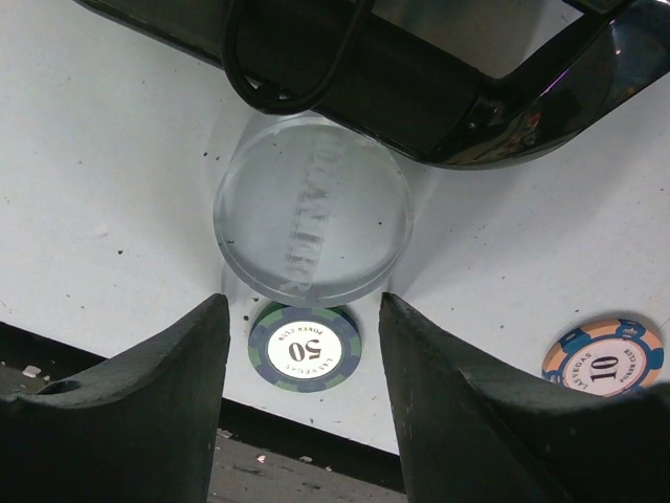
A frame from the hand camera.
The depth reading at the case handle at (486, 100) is 10 centimeters.
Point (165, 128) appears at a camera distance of 12 centimeters.
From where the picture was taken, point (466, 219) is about 14 centimeters away.
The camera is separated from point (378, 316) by 15 centimeters.
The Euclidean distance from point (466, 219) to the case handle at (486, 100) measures 5 centimeters.
